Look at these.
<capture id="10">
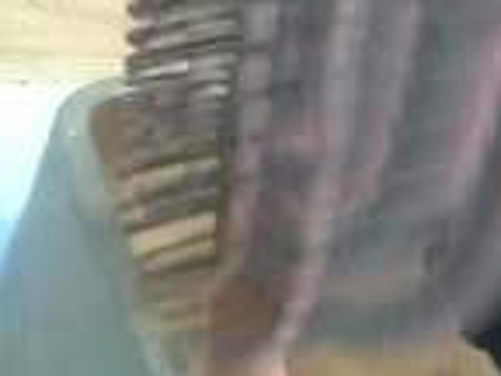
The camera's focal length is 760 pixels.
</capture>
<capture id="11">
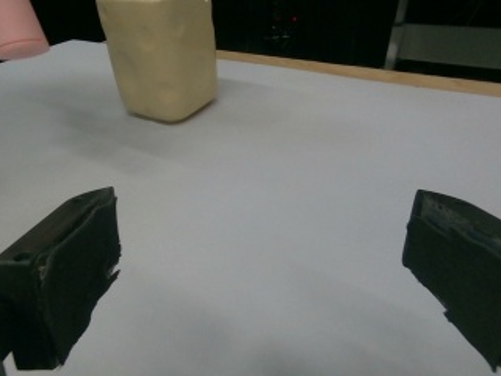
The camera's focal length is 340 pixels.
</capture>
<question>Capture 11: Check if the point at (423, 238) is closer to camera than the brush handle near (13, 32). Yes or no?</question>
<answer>yes</answer>
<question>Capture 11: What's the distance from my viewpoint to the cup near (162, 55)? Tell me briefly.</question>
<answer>Roughly 11.2 in from the viewpoint.</answer>
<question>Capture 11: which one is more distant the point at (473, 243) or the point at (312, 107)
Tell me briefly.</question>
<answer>the point at (312, 107)</answer>
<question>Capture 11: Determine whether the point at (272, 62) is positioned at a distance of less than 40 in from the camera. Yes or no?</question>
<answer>yes</answer>
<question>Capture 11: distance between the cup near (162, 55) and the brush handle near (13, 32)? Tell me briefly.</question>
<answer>Straight line: 4.5 in.</answer>
